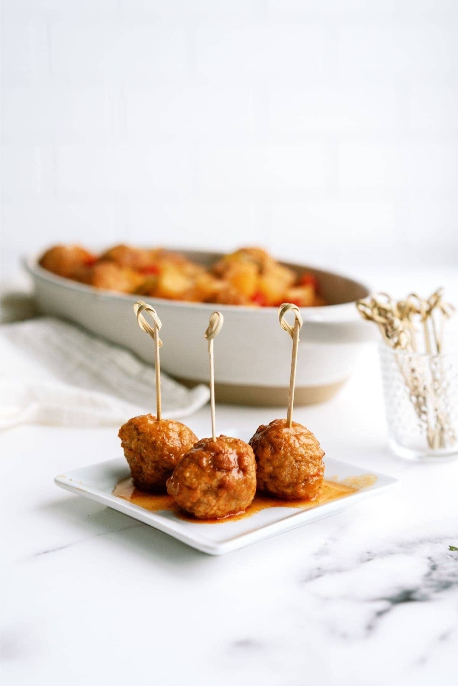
* **the white square plate range from camera:** 26 in
* **d(the bamboo skewer seen at (x=209, y=337), the spot at (x=347, y=564)):** 6 in
* **the white square plate seen at (x=218, y=531) to the glazed meatball seen at (x=215, y=478) dist:** 1 in
* **depth reading for the glazed meatball seen at (x=215, y=478):** 26 in
* **the spot at (x=118, y=480) → the spot at (x=279, y=428) length:** 4 in
* **camera-to-bamboo skewer seen at (x=209, y=337) distance:** 27 in
* **the spot at (x=31, y=504) distance from viewpoint:** 30 in
* **the spot at (x=118, y=480) camera distance:** 29 in
